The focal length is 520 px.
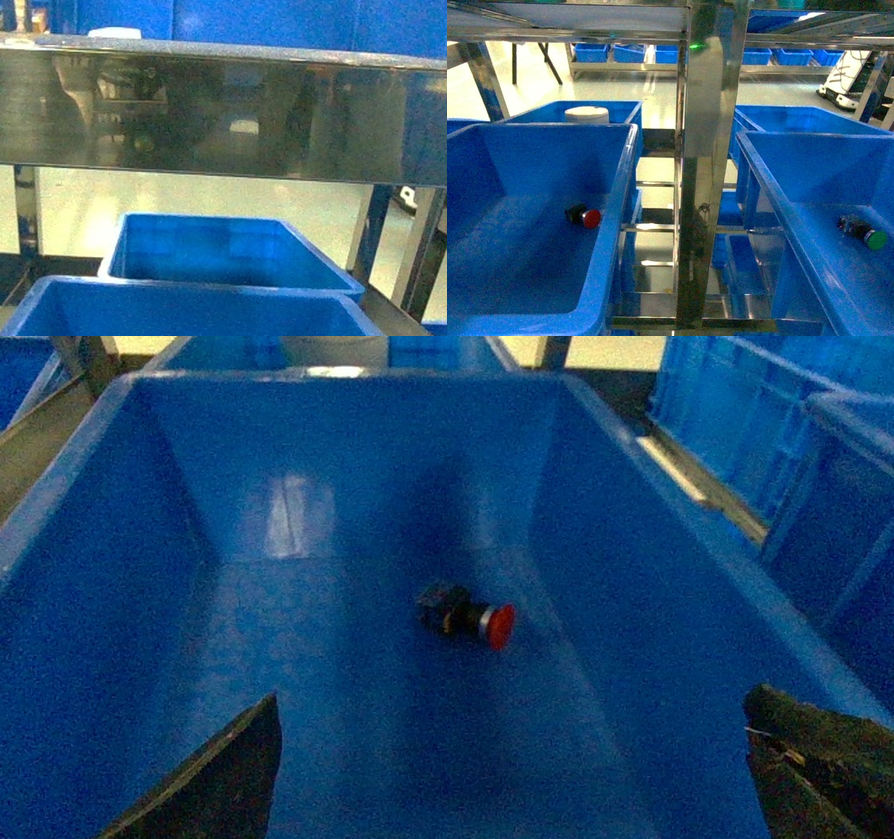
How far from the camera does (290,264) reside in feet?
3.051

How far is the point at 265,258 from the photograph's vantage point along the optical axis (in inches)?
41.14

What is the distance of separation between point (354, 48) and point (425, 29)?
0.079 m

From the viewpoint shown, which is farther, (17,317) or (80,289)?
(80,289)

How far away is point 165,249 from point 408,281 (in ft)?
1.557

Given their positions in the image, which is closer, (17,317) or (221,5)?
(17,317)

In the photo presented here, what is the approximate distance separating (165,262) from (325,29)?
1.911ft

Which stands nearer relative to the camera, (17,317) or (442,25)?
(17,317)

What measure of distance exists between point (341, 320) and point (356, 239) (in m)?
0.490

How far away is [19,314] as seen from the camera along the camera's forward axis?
461mm

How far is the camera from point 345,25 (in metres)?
0.590

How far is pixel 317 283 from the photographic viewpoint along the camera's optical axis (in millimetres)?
782

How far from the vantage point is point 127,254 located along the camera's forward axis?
983 mm

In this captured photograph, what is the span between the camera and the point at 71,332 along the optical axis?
565mm

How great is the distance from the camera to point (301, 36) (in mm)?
586

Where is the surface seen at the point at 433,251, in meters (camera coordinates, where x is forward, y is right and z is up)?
(1.011, 0.394, -0.161)

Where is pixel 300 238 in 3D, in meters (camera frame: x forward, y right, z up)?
(0.898, 0.130, -0.123)

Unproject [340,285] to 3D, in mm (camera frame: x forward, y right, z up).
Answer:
(686, 153, -155)

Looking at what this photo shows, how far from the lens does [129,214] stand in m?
0.990

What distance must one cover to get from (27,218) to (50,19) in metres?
0.514

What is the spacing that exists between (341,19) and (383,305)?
1.922 ft
